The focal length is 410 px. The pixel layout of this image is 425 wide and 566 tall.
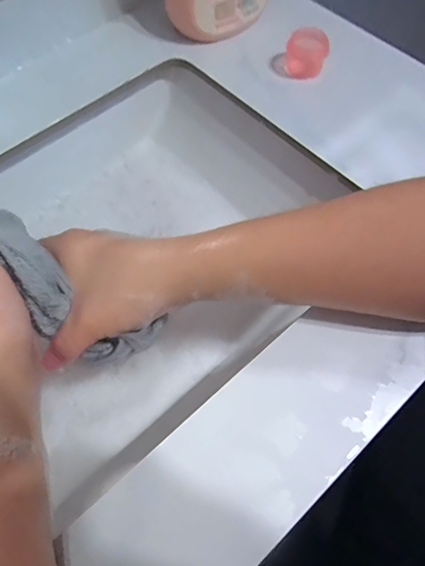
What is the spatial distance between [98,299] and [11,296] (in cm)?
5.2

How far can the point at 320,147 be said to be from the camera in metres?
0.39

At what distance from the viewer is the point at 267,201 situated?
1.454ft

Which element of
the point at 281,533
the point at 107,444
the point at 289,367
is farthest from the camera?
the point at 107,444

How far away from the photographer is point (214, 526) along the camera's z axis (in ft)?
0.80

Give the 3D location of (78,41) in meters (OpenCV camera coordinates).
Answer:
(-0.150, -0.269, 0.462)

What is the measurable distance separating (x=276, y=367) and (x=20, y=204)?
33.9 centimetres

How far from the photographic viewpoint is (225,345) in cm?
37.5

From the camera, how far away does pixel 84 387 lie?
364 mm

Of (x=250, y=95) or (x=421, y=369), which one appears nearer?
(x=421, y=369)

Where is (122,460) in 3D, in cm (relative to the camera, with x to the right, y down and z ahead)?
(-7.3, 14.4, 32.2)

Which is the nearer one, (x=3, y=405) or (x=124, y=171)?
(x=3, y=405)

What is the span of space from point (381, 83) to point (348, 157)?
0.11 meters

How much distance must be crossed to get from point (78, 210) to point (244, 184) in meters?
0.19

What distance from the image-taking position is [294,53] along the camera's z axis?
425 mm

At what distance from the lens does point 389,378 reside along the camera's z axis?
0.28 m

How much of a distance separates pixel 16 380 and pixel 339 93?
393 millimetres

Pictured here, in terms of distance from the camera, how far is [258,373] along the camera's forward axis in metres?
0.29

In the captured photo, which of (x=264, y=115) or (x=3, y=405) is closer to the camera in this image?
(x=3, y=405)

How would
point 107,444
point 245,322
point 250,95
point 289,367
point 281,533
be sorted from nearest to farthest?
point 281,533, point 289,367, point 107,444, point 245,322, point 250,95

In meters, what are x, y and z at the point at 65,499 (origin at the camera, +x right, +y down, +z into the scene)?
(-0.115, 0.169, 0.310)

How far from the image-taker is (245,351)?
1.217ft

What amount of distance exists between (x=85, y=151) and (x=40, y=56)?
10.3cm
